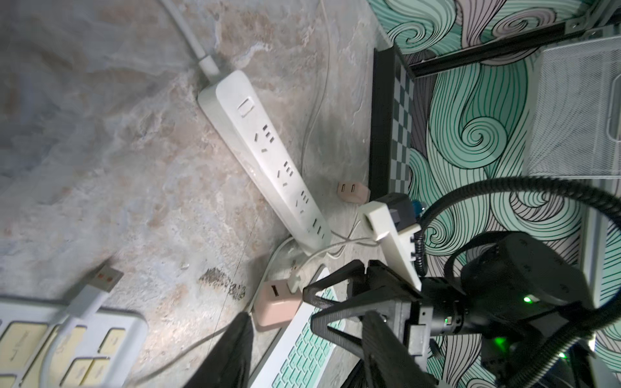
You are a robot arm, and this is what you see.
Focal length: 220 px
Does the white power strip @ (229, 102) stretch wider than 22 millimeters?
Yes.
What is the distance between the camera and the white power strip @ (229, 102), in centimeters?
Roughly 17.4 centimeters.
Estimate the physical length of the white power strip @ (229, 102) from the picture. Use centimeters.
Roughly 20.2 centimeters.
